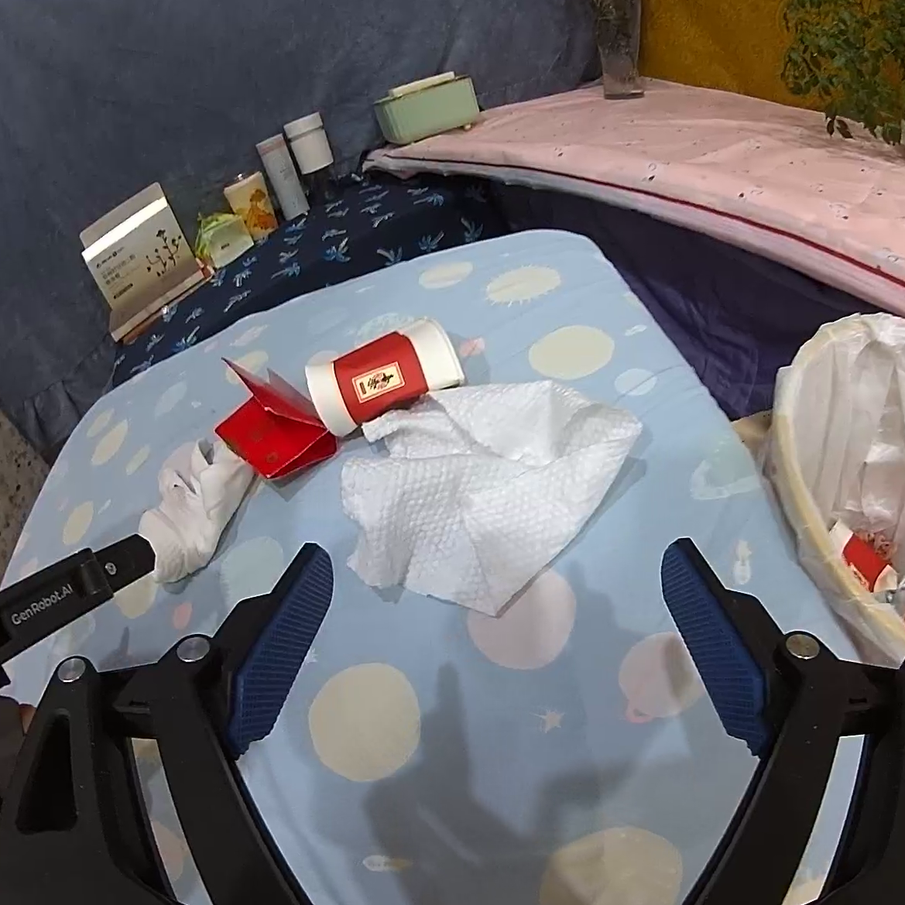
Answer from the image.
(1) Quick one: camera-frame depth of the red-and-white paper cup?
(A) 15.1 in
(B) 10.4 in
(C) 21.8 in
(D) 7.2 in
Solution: B
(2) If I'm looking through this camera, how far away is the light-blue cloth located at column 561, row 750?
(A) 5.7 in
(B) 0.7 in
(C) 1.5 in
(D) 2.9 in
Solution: A
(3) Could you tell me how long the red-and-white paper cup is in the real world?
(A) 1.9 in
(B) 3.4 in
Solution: B
